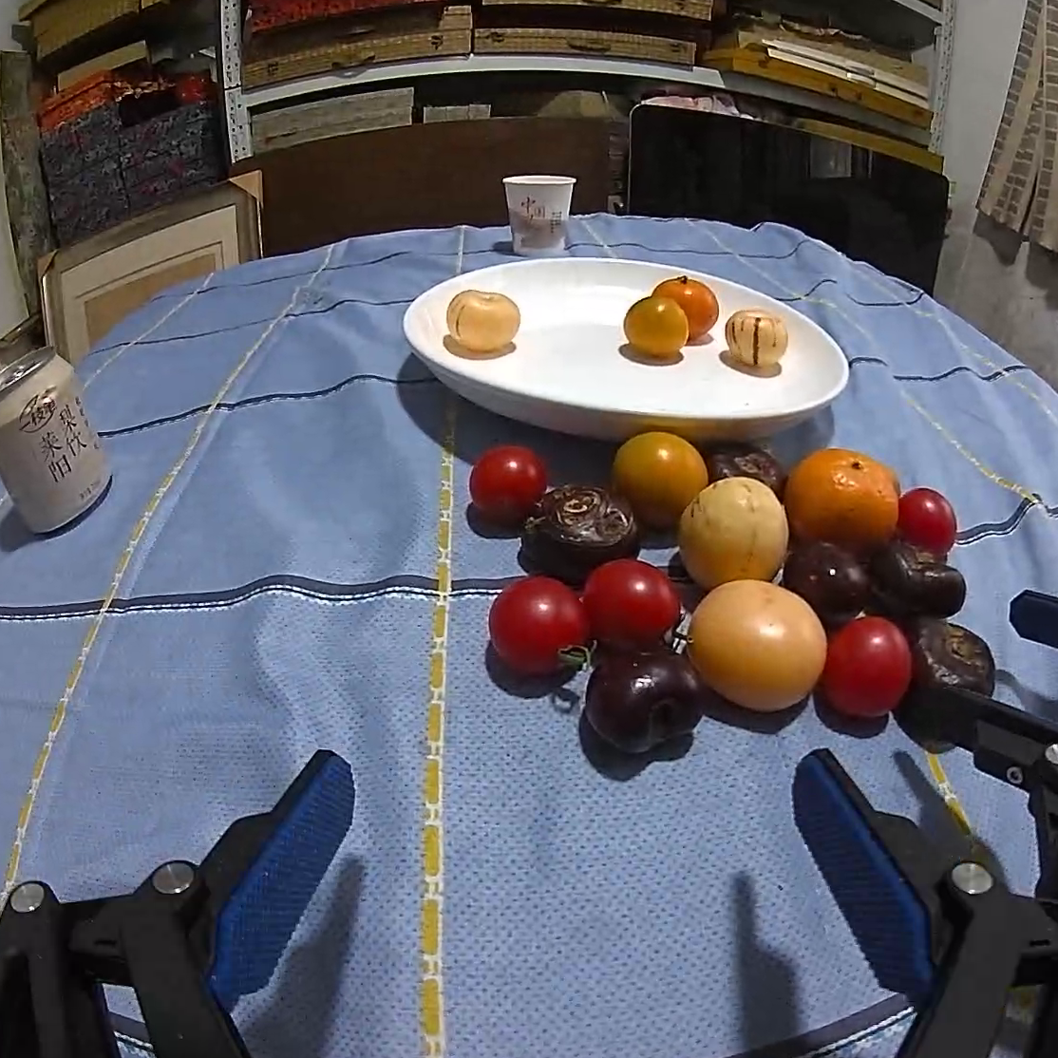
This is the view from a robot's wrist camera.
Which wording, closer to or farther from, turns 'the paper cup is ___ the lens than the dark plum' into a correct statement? Farther from.
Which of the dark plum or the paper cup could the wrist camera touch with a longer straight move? The paper cup.
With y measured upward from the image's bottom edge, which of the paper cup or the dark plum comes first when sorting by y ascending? The dark plum.
